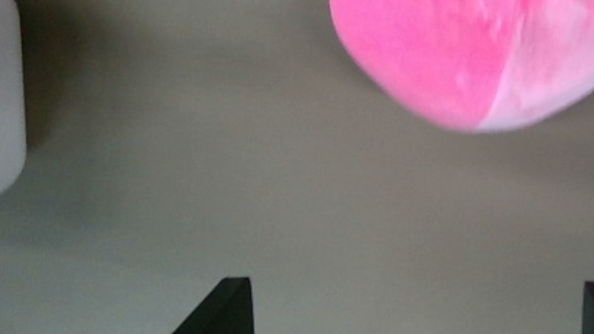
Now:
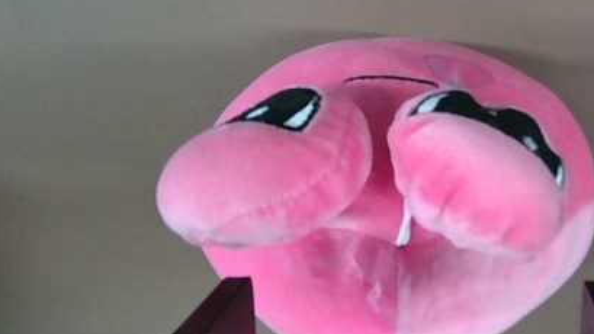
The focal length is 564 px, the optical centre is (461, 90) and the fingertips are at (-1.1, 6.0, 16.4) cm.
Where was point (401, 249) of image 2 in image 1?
out of view
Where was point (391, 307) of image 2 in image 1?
[505, 39]
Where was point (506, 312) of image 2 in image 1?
[571, 74]
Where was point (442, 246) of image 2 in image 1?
out of view
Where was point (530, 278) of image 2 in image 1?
out of view
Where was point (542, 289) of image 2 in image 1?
out of view
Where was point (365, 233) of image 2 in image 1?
out of view
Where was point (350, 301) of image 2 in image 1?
[476, 34]
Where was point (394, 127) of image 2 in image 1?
out of view
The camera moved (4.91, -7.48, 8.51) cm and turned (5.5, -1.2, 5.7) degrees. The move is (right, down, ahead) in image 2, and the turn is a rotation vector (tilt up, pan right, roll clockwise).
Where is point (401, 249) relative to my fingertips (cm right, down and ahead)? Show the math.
In image 1: out of view, so can't triangulate
Estimated depth ≈ 18.3 cm
Right of the camera = (x - centre x) · depth / focal length = (401 - 461) · 18.3 / 564 = -1.9 cm
Down from the camera = (y - centre y) · depth / focal length = (249 - 90) · 18.3 / 564 = 5.2 cm
From the fingertips = (right, down, depth) - fingertips = (-1.9, 5.2, 18.3) - (-1.1, 6.0, 16.4) = (-0.8, -0.8, 1.9) cm
Between the fingers? no
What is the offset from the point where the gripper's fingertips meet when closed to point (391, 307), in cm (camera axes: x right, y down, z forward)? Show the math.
In image 1: (505, 39)
Lens distortion: small
Corrected for the turn = (505, 39) rotated by (-5.5, 1.2, -5.7) degrees = (514, 88)
Disparity in y = 88 - 307 = -219 px
Pixels from centre = 88 - 90 = -2 px
Depth = (focal length · move down - pixels from centre · move ahead) / disparity = (564 · (-7.48) - (-2) · 8.51) / (-219) = (-4218.72 - (-17.02)) / (-219) = -4201.7 / (-219) = 19.2 cm
Right of the camera = (x - centre x) · depth / focal length = (391 - 461) · 19.2 / 564 = -2.4 cm
Down from the camera = (y - centre y) · depth / focal length = (307 - 90) · 19.2 / 564 = 7.4 cm
From the fingertips = (right, down, depth) - fingertips = (-2.4, 7.4, 19.2) - (-1.1, 6.0, 16.4) = (-1.3, 1.4, 2.8) cm
Between the fingers? no
